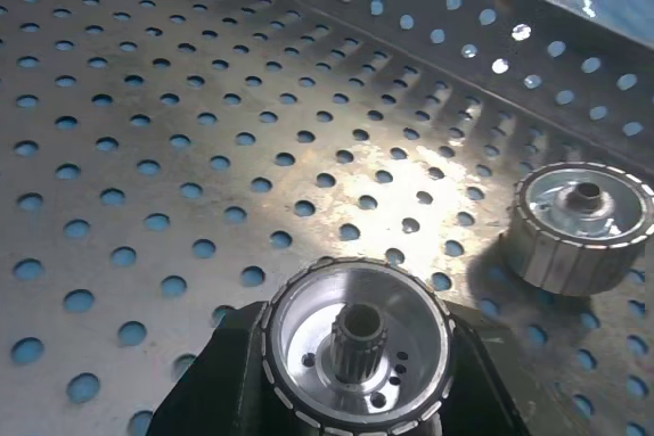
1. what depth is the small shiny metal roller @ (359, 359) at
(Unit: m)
Approximately 0.086m.
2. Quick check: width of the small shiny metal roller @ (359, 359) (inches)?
Approximately 1.5in.
